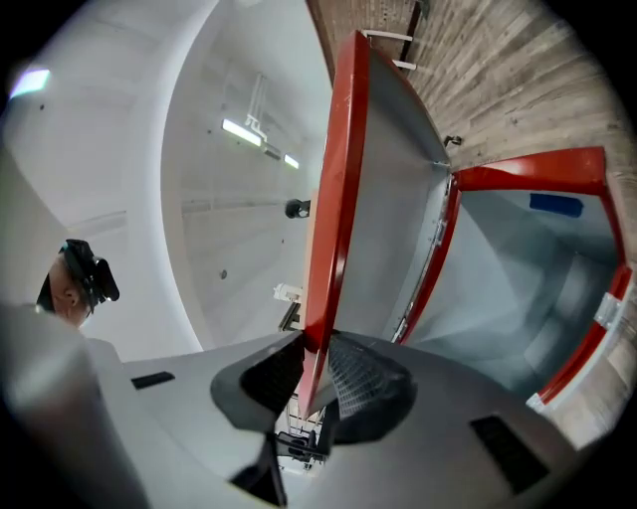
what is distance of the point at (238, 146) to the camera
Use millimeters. about 2873 mm
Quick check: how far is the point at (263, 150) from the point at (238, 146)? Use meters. about 0.620 m
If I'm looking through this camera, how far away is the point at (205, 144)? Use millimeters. about 2079 mm
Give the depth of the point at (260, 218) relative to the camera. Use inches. about 174.3 in
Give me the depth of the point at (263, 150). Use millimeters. about 3061 mm
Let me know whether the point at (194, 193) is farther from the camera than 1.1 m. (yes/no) yes
